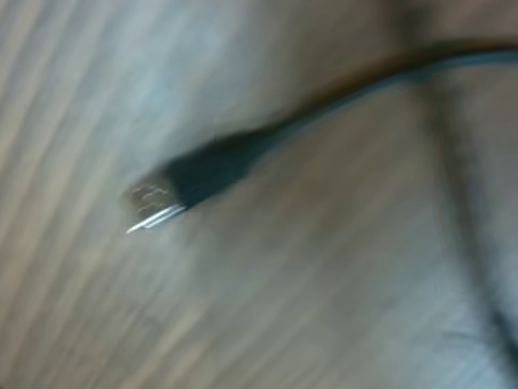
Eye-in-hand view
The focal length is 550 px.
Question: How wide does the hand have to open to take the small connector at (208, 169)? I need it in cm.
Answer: 1.4 cm

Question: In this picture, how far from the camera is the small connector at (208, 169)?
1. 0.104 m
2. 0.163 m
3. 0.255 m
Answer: 2

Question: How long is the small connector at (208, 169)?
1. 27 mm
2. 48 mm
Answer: 2

